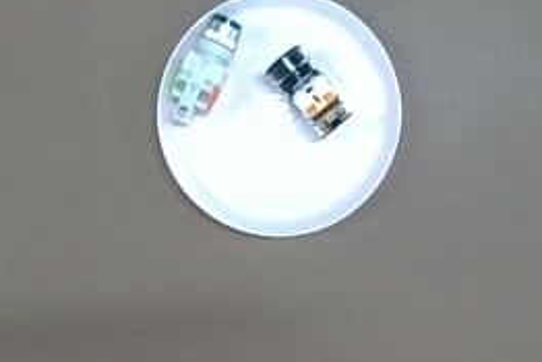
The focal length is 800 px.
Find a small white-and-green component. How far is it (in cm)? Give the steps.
Pixel: (195, 87)
Endpoints: (180, 120), (231, 18)
Span in the image = sqrt((231 - 180)**2 + (120 - 18)**2) = 114 px
True span ~ 8.5 cm
Depth = focal length * true span / span in the image = 800 * 8.5 / 114 = 59.6 cm
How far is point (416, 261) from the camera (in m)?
0.636
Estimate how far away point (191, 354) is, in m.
0.646
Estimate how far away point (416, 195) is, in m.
0.631
